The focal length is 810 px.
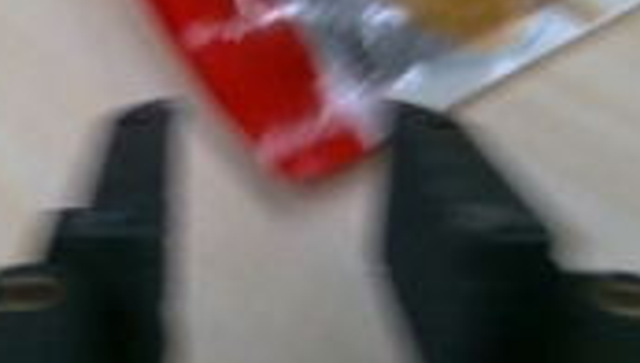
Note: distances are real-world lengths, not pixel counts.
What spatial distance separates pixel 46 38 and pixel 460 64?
0.09 m

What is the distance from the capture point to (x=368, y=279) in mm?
156

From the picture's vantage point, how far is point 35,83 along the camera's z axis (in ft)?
0.55

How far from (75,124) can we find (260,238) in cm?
4.6

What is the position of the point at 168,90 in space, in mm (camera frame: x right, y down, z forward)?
(-33, -19, 168)

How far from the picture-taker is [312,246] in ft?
0.52

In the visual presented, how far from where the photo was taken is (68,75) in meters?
0.17

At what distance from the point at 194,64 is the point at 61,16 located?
39 millimetres

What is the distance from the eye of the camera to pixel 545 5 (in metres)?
0.18

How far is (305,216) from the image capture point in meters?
0.16

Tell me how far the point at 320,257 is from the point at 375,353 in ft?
0.07

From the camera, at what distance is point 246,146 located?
164 millimetres

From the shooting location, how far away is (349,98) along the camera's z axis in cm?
16.0

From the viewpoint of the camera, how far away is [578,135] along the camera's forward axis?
0.17m

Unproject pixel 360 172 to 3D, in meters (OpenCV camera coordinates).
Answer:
(0.007, -0.002, 0.164)

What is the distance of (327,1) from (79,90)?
0.183 ft

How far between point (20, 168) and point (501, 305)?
0.378 feet

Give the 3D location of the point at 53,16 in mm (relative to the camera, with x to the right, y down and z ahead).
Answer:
(-60, -37, 174)
